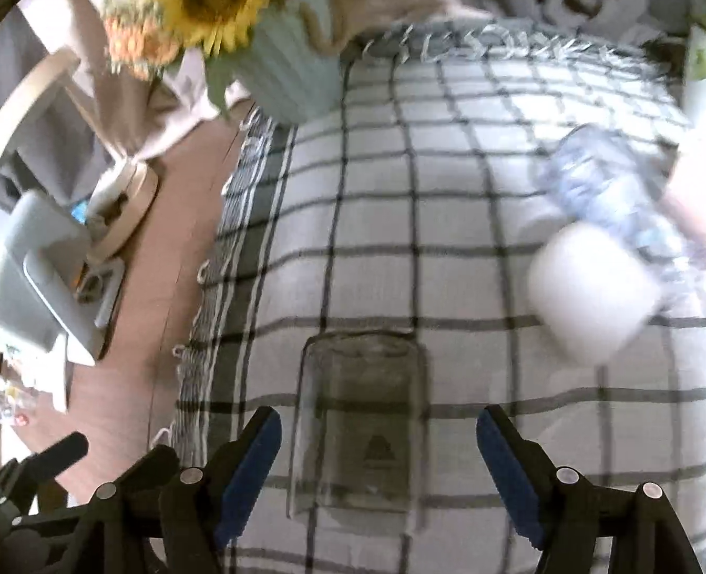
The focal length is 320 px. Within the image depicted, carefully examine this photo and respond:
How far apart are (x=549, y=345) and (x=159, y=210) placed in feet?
1.51

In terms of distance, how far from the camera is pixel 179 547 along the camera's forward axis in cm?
4.3

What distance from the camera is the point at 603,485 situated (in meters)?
0.12

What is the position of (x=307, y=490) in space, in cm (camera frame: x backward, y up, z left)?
(-16.8, -12.2, 3.0)

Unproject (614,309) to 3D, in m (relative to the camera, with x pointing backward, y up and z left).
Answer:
(-0.110, -0.006, -0.116)

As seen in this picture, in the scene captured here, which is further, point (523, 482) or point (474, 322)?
point (474, 322)

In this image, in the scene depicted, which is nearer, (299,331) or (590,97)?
(299,331)

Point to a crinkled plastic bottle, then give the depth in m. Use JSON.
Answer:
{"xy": [616, 194], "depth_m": 0.134}

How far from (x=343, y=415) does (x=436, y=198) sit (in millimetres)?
170

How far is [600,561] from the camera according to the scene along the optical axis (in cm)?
9.2

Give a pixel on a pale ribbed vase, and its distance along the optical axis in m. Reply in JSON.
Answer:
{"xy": [295, 69], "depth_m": 0.275}

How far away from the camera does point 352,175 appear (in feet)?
0.90

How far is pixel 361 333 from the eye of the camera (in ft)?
0.67

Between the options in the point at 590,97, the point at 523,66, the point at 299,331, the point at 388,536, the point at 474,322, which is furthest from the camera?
the point at 523,66

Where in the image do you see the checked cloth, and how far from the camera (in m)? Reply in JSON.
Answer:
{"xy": [479, 216], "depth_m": 0.219}

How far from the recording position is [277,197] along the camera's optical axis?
29.1 cm

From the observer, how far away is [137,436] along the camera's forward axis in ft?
0.76

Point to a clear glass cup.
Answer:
[360, 426]

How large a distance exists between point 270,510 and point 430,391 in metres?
0.13

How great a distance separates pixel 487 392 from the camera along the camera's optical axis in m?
0.17

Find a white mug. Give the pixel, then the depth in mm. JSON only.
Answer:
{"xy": [592, 295], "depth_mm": 120}

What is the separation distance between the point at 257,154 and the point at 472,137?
23.1 cm
